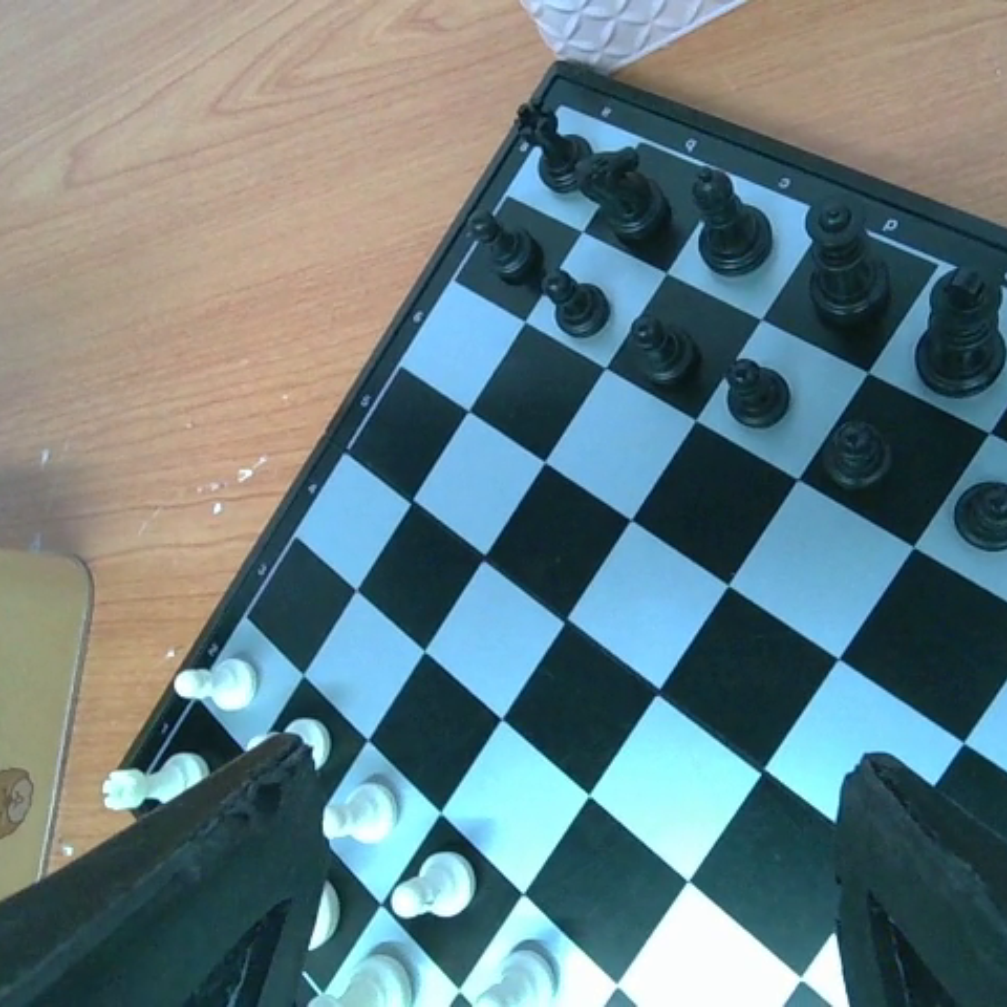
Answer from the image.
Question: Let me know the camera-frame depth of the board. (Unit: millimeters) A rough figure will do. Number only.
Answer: 221

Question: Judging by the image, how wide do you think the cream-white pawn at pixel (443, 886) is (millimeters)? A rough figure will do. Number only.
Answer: 14

